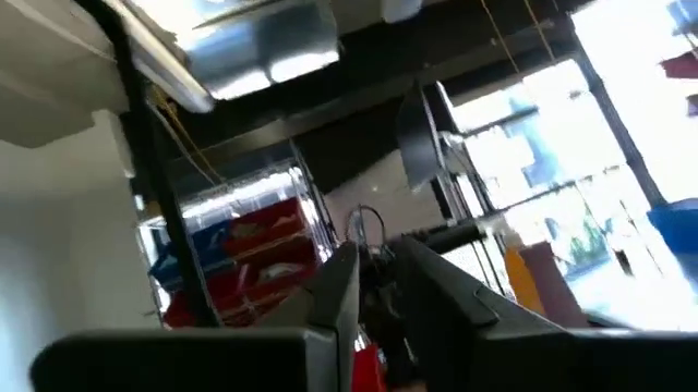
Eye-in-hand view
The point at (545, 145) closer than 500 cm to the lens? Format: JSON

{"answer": true}

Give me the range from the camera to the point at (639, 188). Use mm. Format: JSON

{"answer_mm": 3452}

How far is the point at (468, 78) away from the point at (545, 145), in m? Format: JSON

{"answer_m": 1.091}

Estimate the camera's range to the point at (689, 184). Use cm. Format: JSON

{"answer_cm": 331.4}

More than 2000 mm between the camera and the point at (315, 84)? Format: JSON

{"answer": true}

